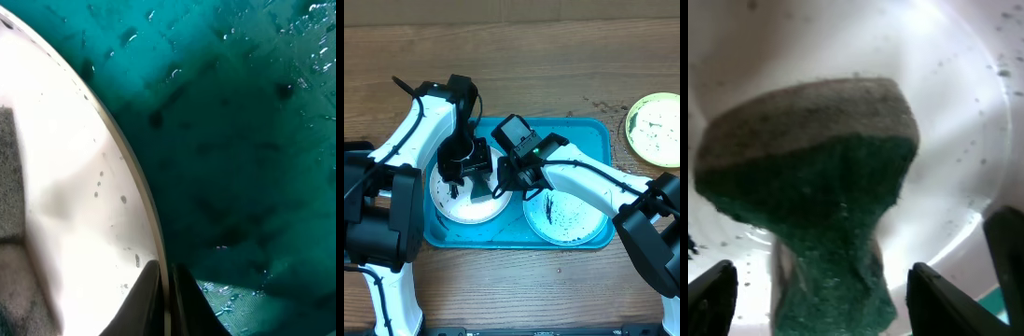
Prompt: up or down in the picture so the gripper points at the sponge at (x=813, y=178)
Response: up

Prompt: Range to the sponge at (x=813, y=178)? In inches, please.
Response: 2.7

